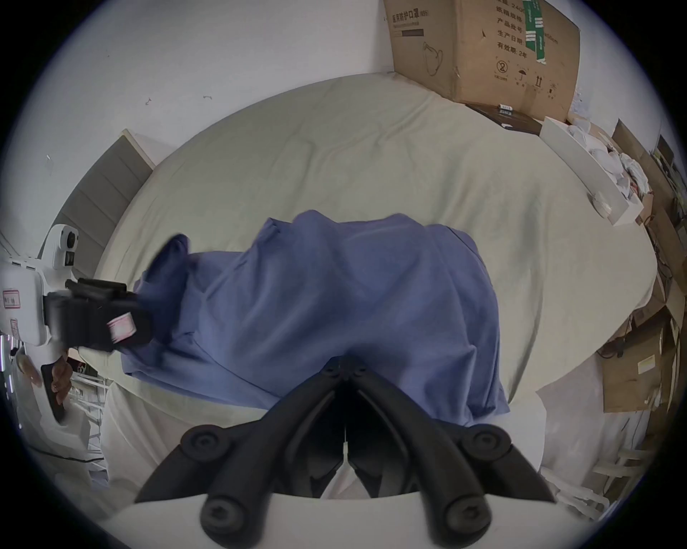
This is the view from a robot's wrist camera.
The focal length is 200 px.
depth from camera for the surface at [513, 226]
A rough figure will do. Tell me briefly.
The surface at [513, 226] sits about 7 inches away.
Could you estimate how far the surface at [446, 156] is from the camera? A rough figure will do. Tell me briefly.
Close to 9 inches.
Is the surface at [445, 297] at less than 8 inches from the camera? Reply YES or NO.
YES
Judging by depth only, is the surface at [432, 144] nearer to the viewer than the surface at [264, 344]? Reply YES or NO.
NO
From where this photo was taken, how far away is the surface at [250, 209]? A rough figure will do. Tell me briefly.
Close to 10 inches.
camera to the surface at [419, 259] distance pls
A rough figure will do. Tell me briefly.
5 inches.
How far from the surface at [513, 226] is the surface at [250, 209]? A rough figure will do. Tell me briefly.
It's about 13 inches.
